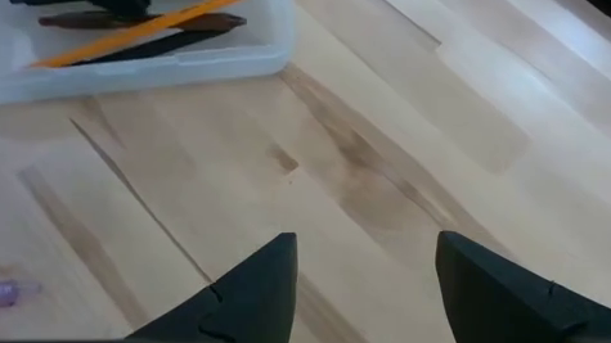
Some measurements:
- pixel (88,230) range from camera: 26.3 cm
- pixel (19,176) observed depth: 27.5 cm
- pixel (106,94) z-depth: 29.6 cm
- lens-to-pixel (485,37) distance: 31.4 cm
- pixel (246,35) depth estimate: 31.4 cm
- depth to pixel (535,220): 25.8 cm
